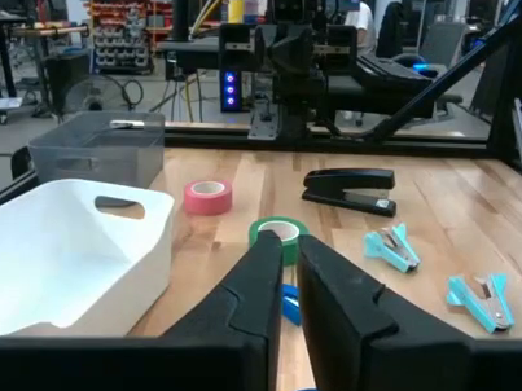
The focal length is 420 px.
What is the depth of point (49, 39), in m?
3.40
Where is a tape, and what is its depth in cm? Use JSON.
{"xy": [209, 194], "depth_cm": 52.8}
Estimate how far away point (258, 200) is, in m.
0.56
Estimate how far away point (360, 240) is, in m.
0.48
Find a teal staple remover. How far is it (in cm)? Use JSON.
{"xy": [487, 308], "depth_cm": 36.7}
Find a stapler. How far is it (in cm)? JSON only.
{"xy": [327, 183], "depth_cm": 56.3}
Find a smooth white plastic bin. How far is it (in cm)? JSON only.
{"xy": [49, 269], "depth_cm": 38.7}
